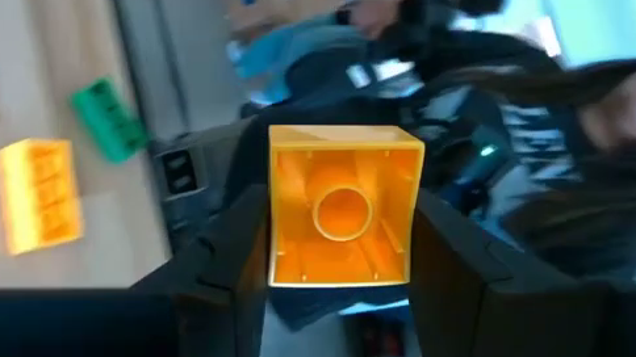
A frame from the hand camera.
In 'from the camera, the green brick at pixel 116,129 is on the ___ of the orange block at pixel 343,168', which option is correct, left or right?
left
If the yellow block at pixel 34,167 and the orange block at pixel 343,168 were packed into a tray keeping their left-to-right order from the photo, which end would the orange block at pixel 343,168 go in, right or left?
right
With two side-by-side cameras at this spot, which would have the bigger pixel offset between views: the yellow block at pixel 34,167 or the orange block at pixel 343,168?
the orange block
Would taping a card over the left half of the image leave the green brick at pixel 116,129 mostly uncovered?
no
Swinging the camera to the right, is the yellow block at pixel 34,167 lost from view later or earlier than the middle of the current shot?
earlier
